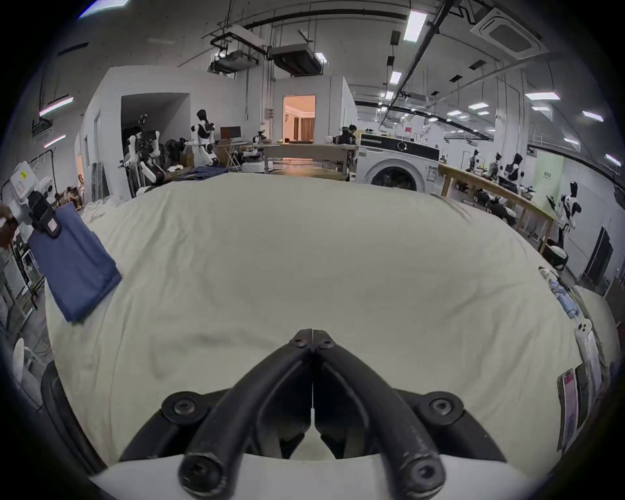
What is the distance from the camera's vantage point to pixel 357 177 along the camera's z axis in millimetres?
1240

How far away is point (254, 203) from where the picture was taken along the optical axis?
20.55 inches

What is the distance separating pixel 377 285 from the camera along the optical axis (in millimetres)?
253

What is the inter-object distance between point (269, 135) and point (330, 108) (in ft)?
7.28

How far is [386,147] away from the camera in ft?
3.48

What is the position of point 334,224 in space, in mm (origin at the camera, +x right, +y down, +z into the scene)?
(51, -59, 419)

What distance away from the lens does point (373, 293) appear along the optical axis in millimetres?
241

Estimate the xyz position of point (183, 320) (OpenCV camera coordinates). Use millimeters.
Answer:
(-158, 86, 180)

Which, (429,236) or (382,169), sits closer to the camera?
(429,236)

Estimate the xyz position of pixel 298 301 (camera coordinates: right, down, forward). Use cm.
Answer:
(-1.7, 6.5, 22.5)

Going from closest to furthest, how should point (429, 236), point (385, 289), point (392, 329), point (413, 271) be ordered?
point (392, 329)
point (385, 289)
point (413, 271)
point (429, 236)

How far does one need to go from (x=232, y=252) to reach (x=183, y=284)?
102 millimetres

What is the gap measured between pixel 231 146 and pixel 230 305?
15.853 ft

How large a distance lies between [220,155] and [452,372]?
5.08 meters

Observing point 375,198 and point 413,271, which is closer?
point 413,271

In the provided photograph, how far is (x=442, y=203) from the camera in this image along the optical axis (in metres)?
0.67

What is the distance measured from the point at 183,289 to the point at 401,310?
303 millimetres

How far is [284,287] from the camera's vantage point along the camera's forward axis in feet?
0.80

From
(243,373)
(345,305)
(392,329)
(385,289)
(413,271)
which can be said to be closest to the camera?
(243,373)

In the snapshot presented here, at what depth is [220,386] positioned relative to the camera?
0.13 meters

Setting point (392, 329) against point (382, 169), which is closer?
point (392, 329)

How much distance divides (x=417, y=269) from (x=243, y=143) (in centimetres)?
521.0

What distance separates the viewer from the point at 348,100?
16.881ft
